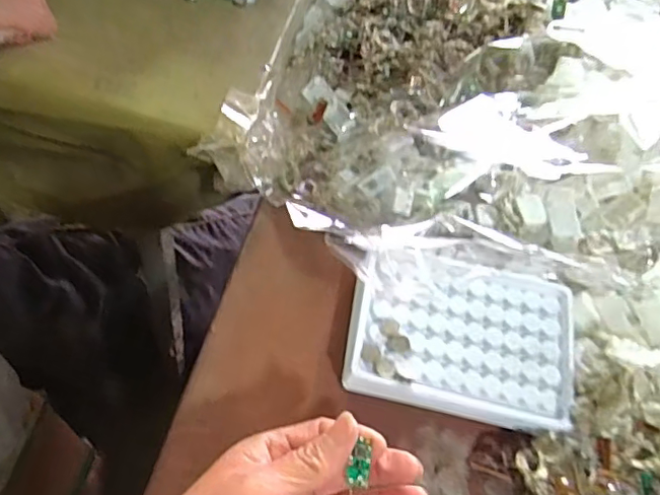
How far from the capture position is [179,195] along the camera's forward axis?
49.8 cm

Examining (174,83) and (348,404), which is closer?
(348,404)

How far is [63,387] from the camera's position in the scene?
0.748 m

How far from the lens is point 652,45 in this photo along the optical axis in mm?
467

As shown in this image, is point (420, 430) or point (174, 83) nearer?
point (420, 430)

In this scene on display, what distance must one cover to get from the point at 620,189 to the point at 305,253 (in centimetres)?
21.7

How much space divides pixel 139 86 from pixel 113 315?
1.518 ft

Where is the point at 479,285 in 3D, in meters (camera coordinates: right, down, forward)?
(0.092, 0.026, 0.383)

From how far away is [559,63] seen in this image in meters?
0.475

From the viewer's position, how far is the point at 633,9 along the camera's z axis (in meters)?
0.492

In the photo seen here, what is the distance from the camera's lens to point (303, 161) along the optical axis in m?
0.436

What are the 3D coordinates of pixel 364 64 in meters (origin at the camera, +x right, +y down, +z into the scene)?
(0.023, -0.141, 0.465)

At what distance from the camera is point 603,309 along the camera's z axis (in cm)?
39.6

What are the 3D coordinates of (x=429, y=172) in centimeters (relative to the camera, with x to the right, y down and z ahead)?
(6.9, -5.3, 43.8)

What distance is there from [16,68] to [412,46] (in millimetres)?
295

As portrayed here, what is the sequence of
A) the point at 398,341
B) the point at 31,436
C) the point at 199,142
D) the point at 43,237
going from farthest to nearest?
the point at 43,237 → the point at 31,436 → the point at 199,142 → the point at 398,341

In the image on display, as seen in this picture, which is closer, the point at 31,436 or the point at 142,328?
the point at 31,436

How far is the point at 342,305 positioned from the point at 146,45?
25.2 centimetres

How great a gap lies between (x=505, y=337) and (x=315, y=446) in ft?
0.547

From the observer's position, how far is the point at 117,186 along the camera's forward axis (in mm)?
468

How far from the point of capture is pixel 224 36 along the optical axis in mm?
458

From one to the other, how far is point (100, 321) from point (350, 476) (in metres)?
0.625

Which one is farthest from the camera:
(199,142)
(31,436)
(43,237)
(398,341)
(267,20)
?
(43,237)
